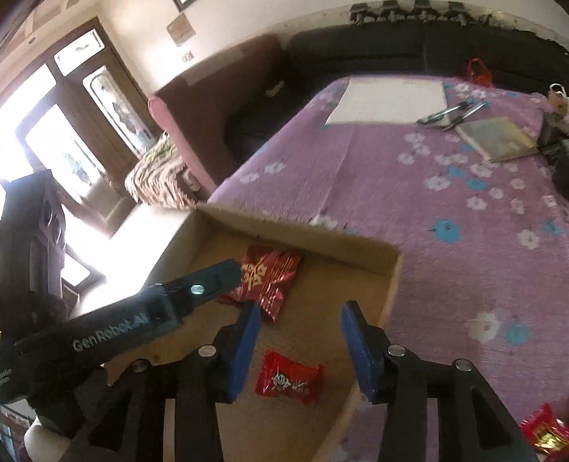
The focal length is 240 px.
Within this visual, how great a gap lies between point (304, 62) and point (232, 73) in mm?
437

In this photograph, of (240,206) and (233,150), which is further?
(233,150)

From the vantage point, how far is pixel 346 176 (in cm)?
24.5

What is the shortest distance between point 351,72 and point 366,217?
124.1 cm

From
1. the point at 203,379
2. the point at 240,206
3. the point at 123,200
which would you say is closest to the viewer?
the point at 203,379

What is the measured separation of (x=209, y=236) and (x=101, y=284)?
2352mm

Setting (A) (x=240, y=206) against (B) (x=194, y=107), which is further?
(B) (x=194, y=107)

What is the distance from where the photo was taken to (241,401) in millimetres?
137

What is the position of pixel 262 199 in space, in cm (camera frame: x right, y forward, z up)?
(-2.5, 26.3, 3.5)

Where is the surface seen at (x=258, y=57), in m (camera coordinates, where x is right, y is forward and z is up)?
(-0.177, 1.168, 1.066)

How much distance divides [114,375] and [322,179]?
29.9cm

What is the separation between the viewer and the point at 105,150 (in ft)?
6.87

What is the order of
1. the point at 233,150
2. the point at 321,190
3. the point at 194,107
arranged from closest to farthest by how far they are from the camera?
the point at 321,190, the point at 194,107, the point at 233,150

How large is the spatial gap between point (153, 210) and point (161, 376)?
2429mm

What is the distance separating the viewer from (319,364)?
13.8cm

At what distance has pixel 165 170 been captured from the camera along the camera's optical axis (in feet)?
5.18

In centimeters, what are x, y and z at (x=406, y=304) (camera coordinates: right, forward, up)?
(8.5, 14.5, -5.0)

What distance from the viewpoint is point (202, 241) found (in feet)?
0.81

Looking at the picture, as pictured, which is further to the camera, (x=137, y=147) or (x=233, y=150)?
(x=137, y=147)

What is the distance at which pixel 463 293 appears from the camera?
0.13 m

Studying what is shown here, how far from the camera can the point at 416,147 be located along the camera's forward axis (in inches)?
9.46

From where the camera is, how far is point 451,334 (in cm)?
11.7

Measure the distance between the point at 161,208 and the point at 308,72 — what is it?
1745 millimetres
